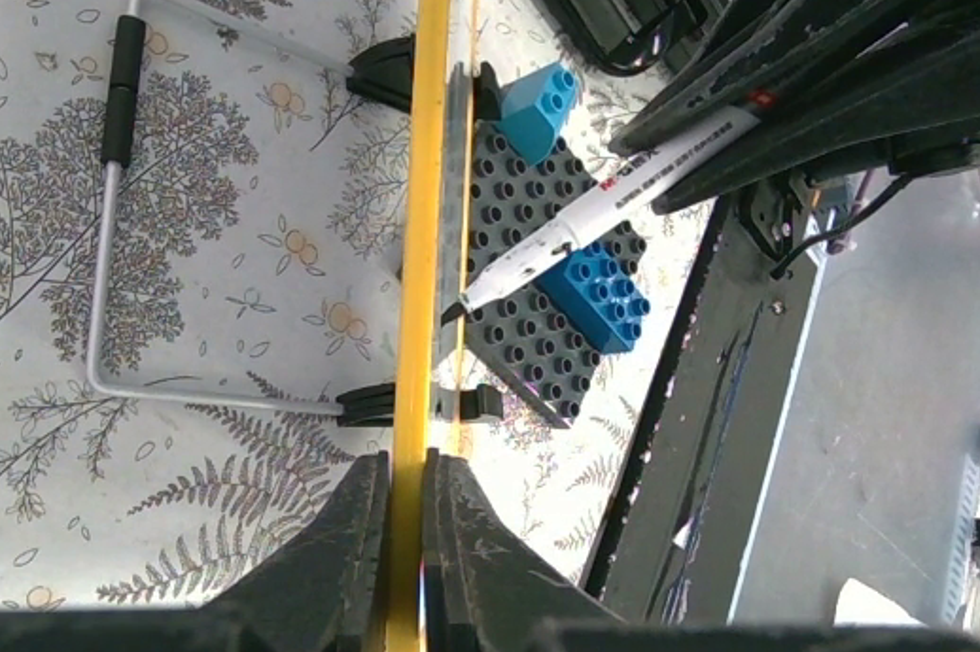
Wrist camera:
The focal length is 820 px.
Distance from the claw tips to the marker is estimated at 84 mm.
